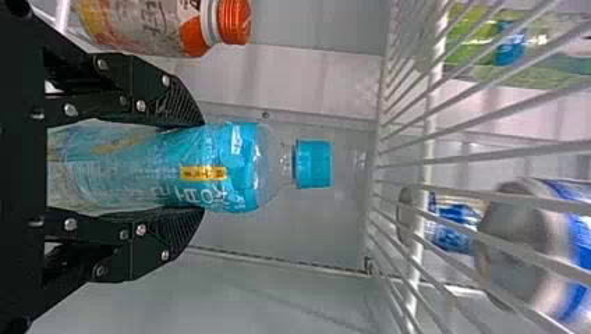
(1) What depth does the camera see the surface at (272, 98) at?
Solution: 39.5 centimeters
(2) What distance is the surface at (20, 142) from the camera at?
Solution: 7.8 centimeters
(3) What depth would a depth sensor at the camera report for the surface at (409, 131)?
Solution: 38.9 centimeters
